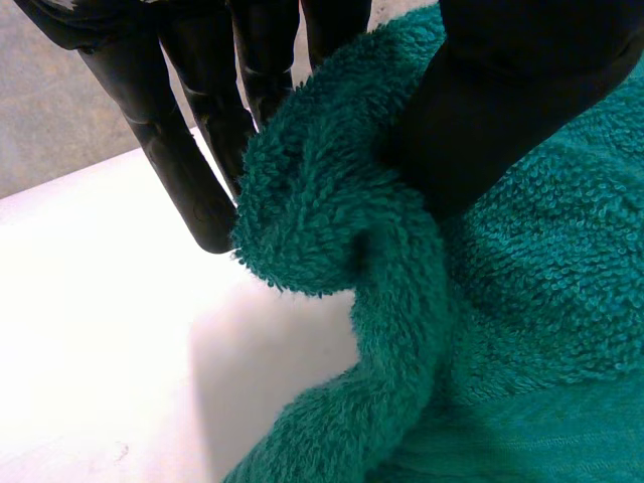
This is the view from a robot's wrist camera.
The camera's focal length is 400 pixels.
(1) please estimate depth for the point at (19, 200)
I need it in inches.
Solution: 22.5 in
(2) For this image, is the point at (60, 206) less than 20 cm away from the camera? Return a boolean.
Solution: false
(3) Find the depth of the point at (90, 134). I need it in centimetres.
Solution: 61.0 cm
